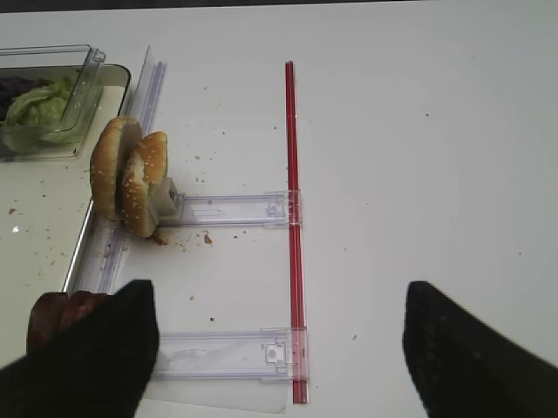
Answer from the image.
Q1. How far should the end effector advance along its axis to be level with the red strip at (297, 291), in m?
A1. 0.205m

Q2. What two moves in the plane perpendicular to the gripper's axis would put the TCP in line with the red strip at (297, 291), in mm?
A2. 15mm to the right, 133mm down

